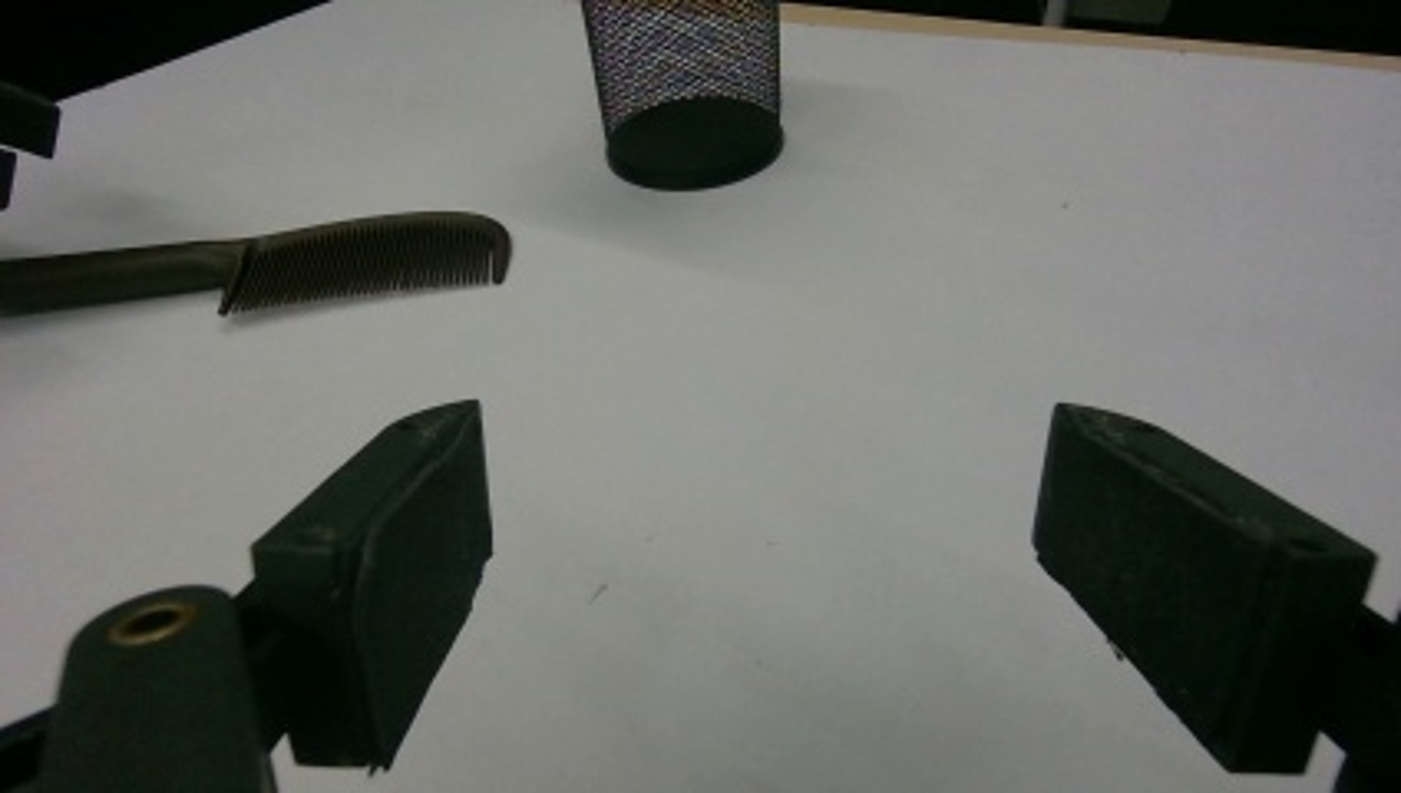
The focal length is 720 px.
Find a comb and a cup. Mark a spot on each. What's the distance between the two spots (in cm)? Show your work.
Comb: pixel (411, 252), depth ≈ 28.5 cm
Cup: pixel (682, 54), depth ≈ 27.1 cm
Gap across the image ≈ 13.0 cm
Depth gap = 28.5 − 27.1 = 1.4 cm
Total distance = √(gap across the image² + depth gap²) = √(13.0² + 1.4²) = 13.1 cm
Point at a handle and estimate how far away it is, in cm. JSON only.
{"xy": [110, 275], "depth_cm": 27.8}
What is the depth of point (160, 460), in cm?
22.1
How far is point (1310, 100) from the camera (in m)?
0.315
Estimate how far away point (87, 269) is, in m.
0.279
